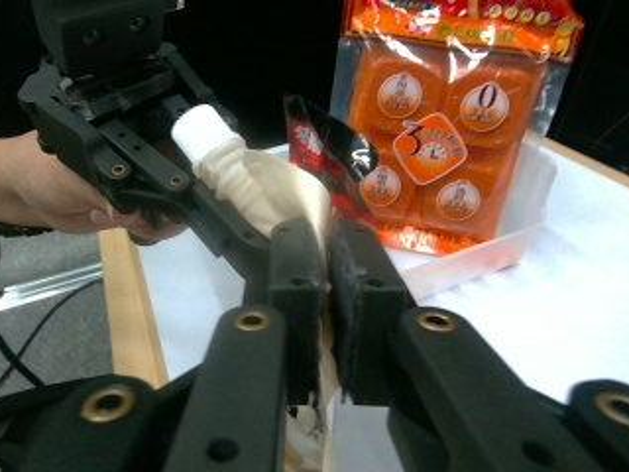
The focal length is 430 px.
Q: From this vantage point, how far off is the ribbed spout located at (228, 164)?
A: 5.6 inches
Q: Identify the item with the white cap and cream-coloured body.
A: It is a soft pouch with a capped spout.
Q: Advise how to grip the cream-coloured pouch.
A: Grip gently, without squeezing it hard.
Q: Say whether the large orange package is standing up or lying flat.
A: Standing up
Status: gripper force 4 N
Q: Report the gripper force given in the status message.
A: 4 N
